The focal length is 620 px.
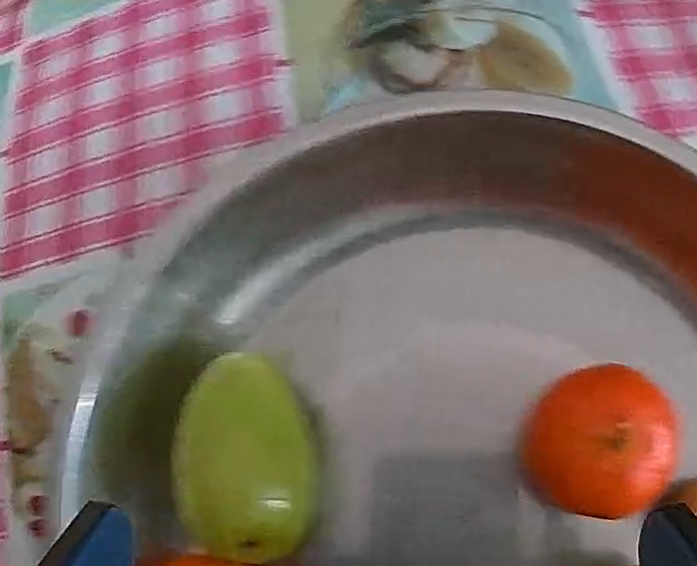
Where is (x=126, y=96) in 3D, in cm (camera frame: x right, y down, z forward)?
(-9.0, -7.6, 22.7)

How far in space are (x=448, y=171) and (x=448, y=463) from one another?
0.085 m

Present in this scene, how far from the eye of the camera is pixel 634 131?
15.5 centimetres

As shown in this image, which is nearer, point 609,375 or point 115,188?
point 609,375

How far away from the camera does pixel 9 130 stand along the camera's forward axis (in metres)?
0.235

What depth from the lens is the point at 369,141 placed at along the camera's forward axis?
6.66 inches

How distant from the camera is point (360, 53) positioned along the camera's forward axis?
0.709 feet

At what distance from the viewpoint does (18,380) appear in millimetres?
195

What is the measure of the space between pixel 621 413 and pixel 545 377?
0.129ft

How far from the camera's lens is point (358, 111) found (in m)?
0.168

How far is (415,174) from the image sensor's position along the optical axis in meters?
0.178

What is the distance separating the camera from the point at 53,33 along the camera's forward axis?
9.81 inches

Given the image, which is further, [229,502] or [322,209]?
[322,209]

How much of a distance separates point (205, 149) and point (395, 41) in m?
0.080

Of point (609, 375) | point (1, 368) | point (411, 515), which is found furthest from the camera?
point (1, 368)

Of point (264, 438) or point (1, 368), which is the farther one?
point (1, 368)

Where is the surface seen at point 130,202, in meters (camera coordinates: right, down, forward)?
(-0.079, -0.030, 0.211)

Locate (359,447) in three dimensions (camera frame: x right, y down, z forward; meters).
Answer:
(0.003, 0.047, 0.171)

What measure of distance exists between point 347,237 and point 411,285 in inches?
0.95

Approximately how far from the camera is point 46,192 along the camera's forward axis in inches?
8.65

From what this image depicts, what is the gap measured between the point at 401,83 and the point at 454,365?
0.102 metres

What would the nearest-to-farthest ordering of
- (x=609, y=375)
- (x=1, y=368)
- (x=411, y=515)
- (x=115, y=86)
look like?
(x=609, y=375) → (x=411, y=515) → (x=1, y=368) → (x=115, y=86)

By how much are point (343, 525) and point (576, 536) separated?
67 mm
